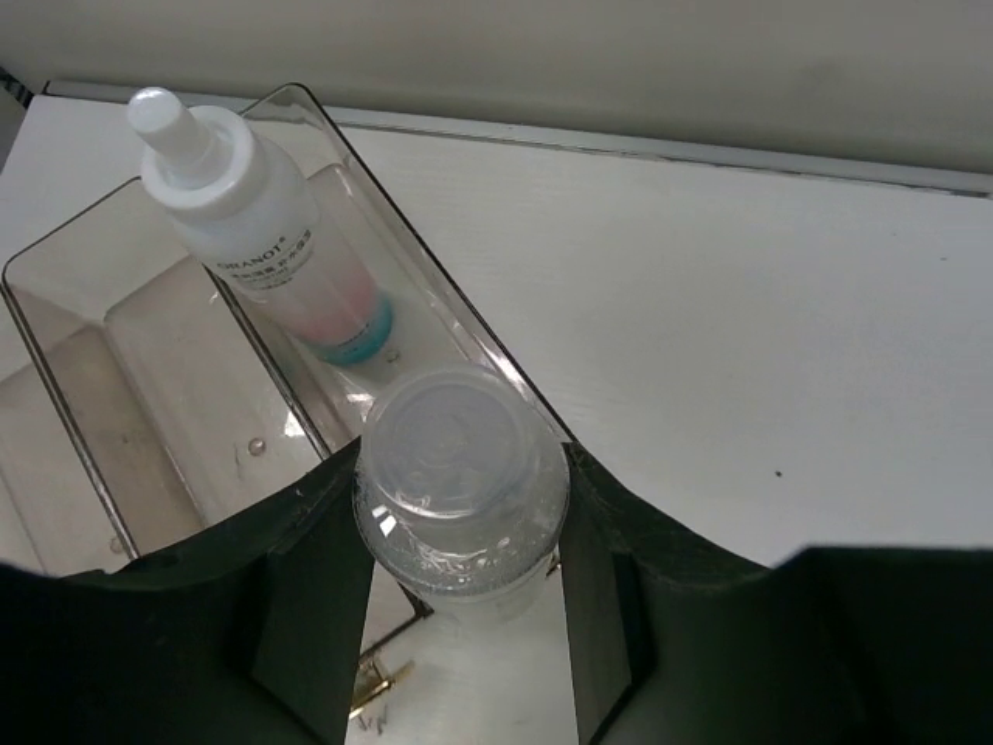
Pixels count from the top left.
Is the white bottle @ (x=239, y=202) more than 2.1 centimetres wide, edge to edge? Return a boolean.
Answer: True
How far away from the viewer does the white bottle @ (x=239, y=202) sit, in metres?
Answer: Roughly 0.170 metres from the viewpoint.
